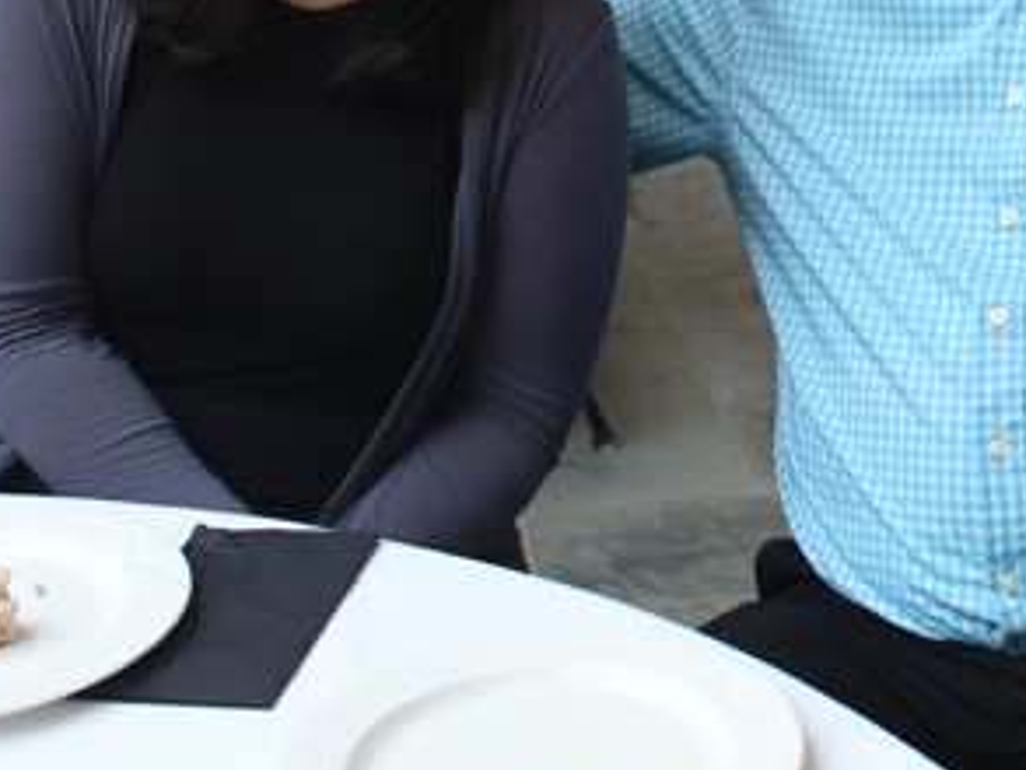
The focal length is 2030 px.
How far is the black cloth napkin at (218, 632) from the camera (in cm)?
120.9
